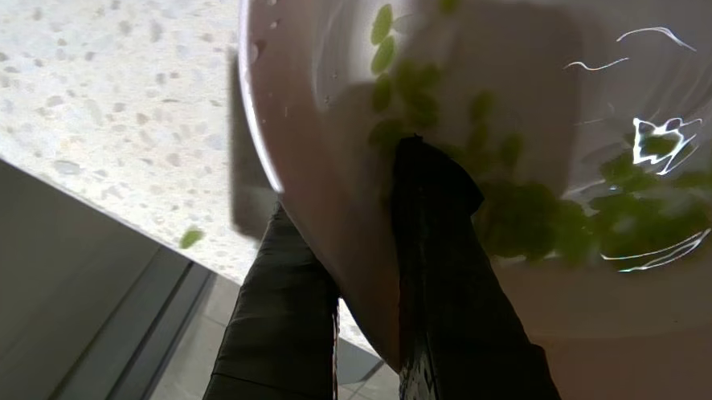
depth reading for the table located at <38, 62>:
13.0cm
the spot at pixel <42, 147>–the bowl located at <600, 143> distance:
15.3cm
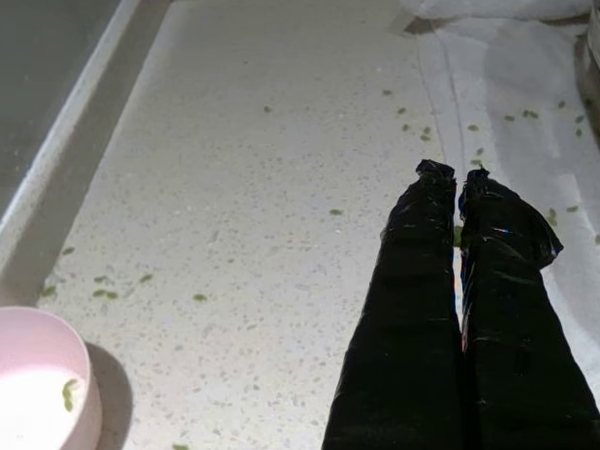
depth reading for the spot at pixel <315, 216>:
38.6cm
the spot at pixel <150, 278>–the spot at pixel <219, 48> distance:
23.2cm
